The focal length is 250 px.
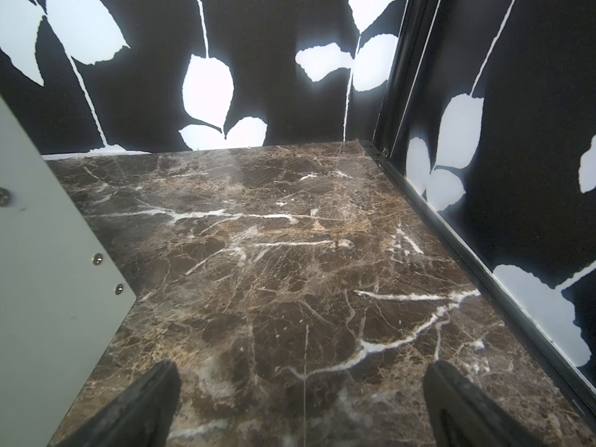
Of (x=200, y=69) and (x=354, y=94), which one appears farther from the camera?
(x=354, y=94)

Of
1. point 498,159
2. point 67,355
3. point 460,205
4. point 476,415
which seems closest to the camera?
point 476,415

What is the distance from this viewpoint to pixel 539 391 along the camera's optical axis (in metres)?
0.172

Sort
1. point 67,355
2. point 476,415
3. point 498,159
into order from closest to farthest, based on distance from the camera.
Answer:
point 476,415
point 67,355
point 498,159

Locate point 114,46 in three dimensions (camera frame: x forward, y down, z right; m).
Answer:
(0.309, -0.200, -0.223)

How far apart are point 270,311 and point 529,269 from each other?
262 millimetres

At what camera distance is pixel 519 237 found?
258 millimetres

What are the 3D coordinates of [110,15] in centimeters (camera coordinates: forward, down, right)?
(29.2, -22.2, -21.5)

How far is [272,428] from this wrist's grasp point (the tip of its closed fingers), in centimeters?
8.7

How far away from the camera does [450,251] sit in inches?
10.38

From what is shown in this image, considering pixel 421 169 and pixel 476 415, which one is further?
pixel 421 169

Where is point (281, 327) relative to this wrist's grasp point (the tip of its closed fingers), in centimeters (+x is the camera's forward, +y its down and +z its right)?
(10.1, 2.4, -1.3)

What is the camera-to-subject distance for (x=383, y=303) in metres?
0.214

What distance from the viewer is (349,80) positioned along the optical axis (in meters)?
0.377

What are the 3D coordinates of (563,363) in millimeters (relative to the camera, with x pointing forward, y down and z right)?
(188, 100, 203)

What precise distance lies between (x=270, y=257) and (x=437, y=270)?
0.163 metres

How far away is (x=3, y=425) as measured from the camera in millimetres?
118

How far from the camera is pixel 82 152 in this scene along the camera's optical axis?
0.372 m

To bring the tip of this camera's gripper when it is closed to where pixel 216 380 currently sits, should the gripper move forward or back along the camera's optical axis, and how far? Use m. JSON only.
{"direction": "forward", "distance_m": 0.074}

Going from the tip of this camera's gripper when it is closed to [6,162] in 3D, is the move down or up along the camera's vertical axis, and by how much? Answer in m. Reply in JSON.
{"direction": "up", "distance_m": 0.079}

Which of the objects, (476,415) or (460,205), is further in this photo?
(460,205)

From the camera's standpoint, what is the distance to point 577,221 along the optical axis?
0.212m

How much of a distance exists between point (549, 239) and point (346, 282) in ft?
0.636

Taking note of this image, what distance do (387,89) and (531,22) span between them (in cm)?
18.0

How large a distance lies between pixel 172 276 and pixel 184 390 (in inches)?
3.75

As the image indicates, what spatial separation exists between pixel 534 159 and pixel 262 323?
28.8 centimetres

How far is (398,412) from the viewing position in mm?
158
